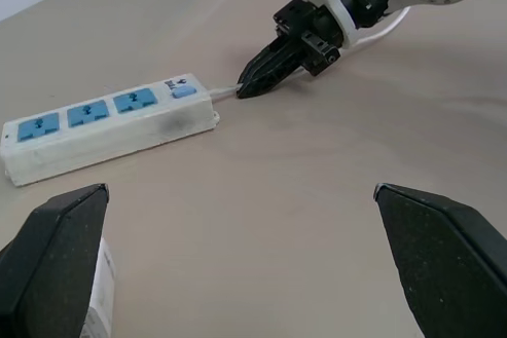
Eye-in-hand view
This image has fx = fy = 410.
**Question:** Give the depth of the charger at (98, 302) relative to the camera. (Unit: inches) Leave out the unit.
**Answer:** 8.0

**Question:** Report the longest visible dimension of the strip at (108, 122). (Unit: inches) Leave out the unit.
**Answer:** 6.7

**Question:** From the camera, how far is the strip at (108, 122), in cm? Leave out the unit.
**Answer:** 32.2

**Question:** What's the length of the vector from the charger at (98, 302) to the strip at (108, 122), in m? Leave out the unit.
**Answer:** 0.160

